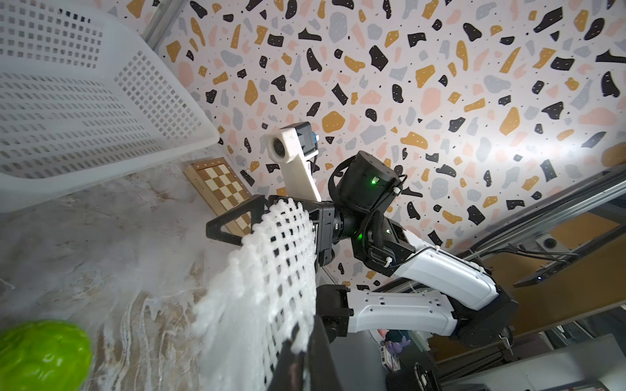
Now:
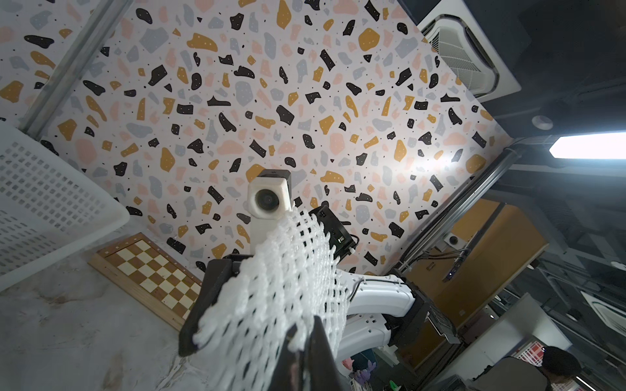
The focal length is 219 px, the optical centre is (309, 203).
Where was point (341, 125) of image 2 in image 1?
[442, 79]
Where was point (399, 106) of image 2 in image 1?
[529, 61]
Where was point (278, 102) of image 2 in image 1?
[373, 41]
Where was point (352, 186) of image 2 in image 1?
[436, 154]
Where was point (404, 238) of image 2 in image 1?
[483, 226]
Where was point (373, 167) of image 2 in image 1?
[468, 137]
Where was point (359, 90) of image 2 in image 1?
[479, 34]
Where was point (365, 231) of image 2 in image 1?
[437, 208]
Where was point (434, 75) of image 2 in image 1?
[599, 21]
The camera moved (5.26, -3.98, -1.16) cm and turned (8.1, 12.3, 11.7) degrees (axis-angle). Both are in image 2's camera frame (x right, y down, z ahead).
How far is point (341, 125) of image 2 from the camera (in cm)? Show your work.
In image 1: (442, 79)
Lens distortion: small, but non-square pixels can throw off triangulation
Depth by eye: about 66.7 cm
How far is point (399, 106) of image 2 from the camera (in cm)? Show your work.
In image 1: (529, 61)
Lens distortion: small, but non-square pixels can throw off triangulation
Depth by eye: about 67.5 cm
